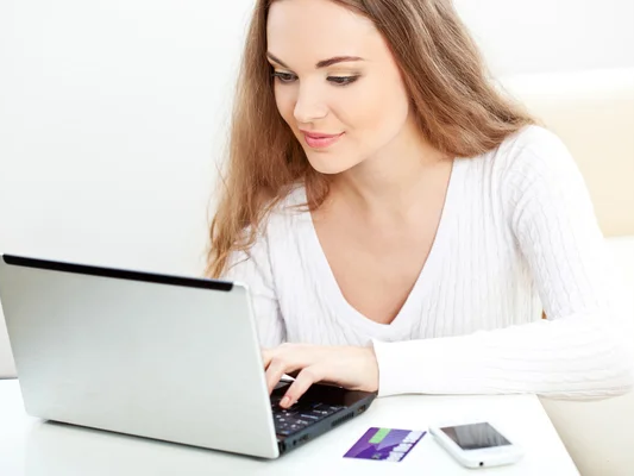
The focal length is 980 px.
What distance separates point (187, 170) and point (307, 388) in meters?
1.59

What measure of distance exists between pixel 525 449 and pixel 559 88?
1.50 meters

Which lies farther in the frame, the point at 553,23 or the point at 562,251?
the point at 553,23

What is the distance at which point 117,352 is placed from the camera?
107 centimetres

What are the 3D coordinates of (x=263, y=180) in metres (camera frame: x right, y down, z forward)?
(-0.09, -0.10, 1.71)

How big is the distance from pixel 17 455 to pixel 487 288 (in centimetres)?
81

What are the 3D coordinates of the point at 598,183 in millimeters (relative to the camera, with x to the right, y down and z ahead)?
(688, -132, 2394)

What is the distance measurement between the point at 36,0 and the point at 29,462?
1.80 metres

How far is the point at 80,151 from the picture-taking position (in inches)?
106

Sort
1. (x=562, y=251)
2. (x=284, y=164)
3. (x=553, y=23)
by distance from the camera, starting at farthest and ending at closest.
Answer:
(x=553, y=23), (x=284, y=164), (x=562, y=251)

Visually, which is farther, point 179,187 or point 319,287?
point 179,187

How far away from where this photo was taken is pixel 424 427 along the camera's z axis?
1.12m

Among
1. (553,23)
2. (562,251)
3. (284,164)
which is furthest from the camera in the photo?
(553,23)

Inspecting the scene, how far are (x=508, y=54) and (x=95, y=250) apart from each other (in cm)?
124

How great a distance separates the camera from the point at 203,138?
8.77 feet

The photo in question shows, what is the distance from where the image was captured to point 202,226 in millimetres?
2737

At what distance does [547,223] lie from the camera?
1.46m

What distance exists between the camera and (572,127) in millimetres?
2365

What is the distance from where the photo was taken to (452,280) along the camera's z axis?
160 centimetres

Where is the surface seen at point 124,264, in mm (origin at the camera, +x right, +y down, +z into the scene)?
(-541, 75, 2765)

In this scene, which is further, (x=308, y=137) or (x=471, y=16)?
(x=471, y=16)

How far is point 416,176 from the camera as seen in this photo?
1.64 metres

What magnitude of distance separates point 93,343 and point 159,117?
5.39 ft
